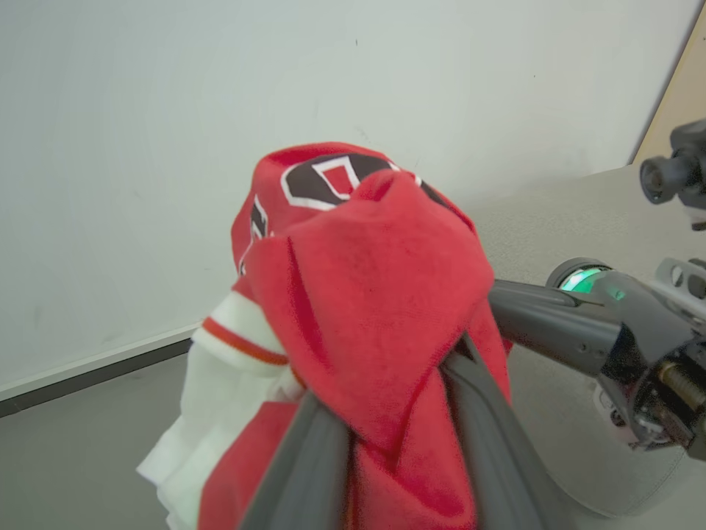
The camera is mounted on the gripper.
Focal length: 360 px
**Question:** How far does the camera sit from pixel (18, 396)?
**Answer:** 68.2 centimetres.

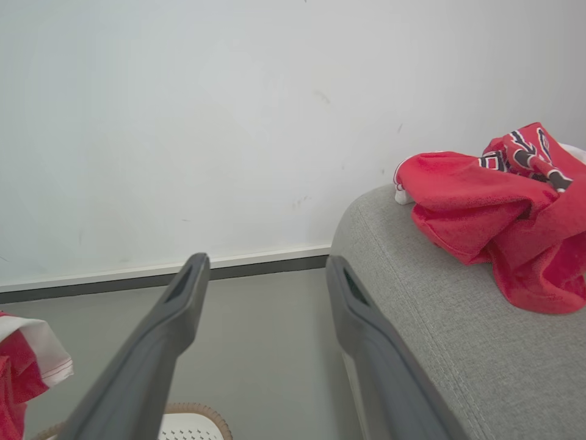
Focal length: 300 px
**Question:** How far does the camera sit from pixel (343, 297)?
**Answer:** 8.9 centimetres.

